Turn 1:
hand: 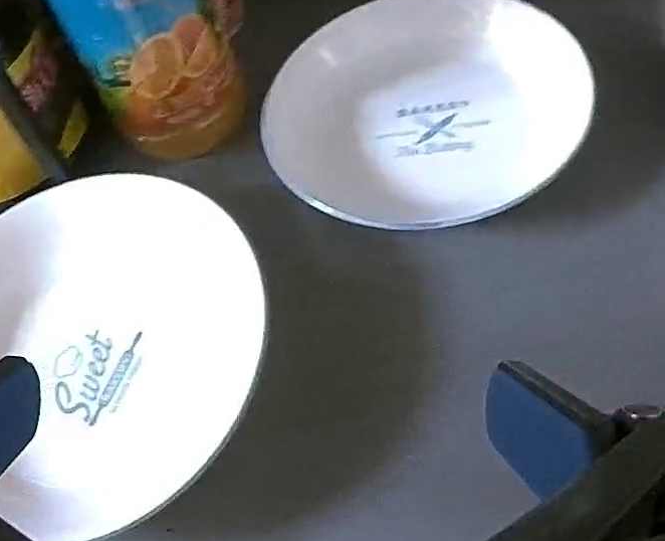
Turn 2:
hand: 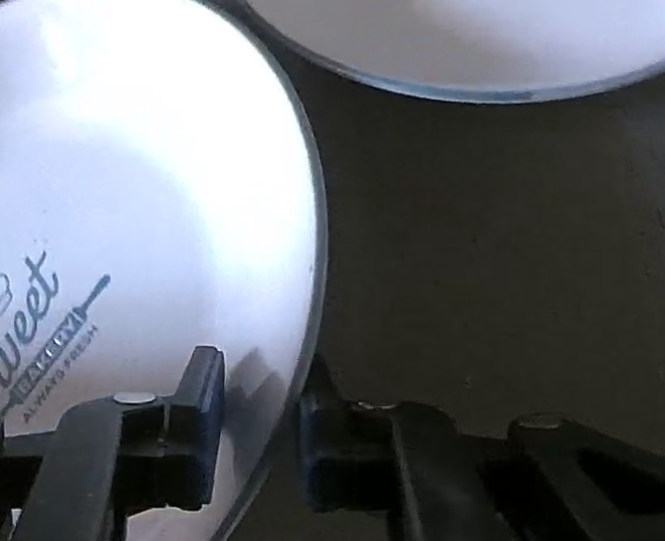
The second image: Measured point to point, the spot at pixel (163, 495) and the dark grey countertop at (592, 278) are 4.9 in apart.
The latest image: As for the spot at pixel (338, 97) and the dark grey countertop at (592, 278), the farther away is the spot at pixel (338, 97).
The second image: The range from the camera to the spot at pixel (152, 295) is 7.0 in.
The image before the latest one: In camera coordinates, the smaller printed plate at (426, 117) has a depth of 16.3 in.
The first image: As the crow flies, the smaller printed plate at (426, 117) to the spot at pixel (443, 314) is 4.9 in.
